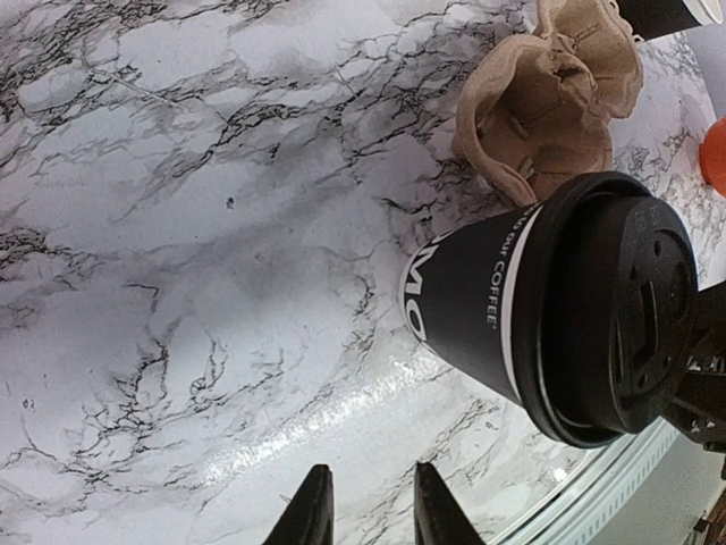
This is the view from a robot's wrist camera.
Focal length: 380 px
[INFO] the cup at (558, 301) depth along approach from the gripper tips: 1.5 cm
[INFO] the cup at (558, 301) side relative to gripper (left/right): Right
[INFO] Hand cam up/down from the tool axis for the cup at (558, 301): Up
